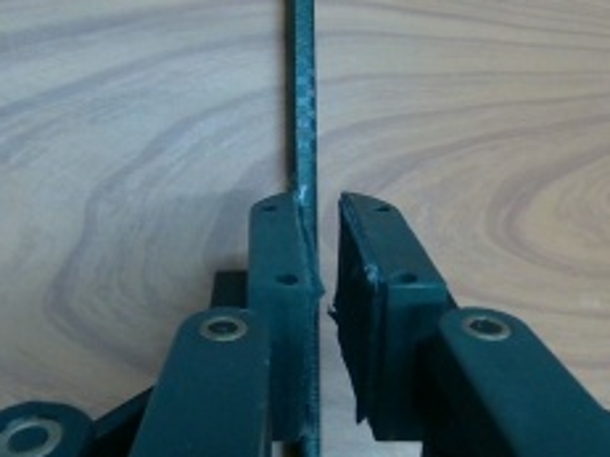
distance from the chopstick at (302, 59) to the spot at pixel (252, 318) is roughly 7.6 centimetres
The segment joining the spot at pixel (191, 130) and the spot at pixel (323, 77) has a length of 3.5 centimetres.
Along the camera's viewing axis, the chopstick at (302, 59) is 13.0 centimetres out.
